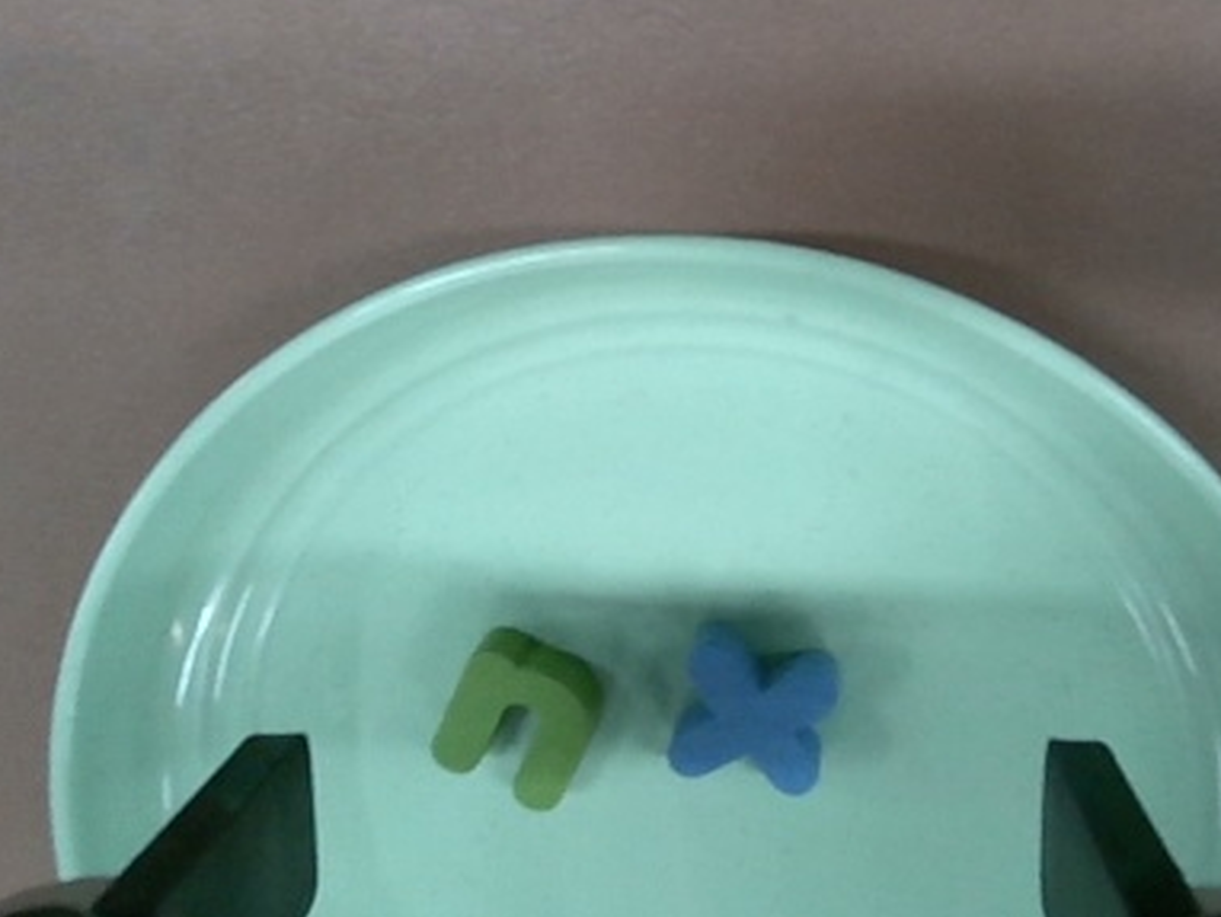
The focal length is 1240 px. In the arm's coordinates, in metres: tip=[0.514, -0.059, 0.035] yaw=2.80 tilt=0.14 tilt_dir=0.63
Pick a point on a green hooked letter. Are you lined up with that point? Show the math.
Green hooked letter: pixel (560, 717)
Spot straight below the gripper: (704, 694)
Gap right in the image ≈ -0.024 m
Gap up in the image ≈ -0.004 m
Image right, in the arm's axes = (cos(yaw), sin(yaw)) = (cos(2.80), sin(2.80)) = (-0.942, 0.335)
Image up, in the arm's axes = (-sin(yaw), cos(yaw)) = (-0.335, -0.942)
Move = gap right × image right + gap up × image up = -0.024 × (-0.942, 0.335) + (-0.004) × (-0.335, -0.942) = (0.024, -0.004) m
Target = tip + move = (0.514, -0.059) + (0.024, -0.004) = (0.538, -0.063) m
Distance to move = √(0.024² + (-0.004)²) = 0.024 m
Lined up (within 0.02 m)? 0.024 ≥ 0.02, so no
